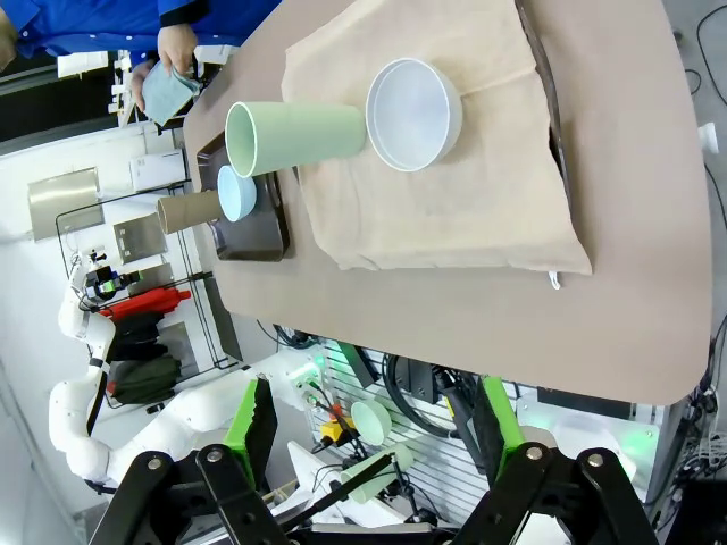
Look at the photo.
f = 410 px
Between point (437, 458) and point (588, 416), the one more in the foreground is point (588, 416).
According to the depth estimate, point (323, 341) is 1071 mm from the camera.
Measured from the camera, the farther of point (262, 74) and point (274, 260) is point (274, 260).
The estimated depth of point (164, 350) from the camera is 4162 mm.
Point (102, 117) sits 3613 mm from the camera.
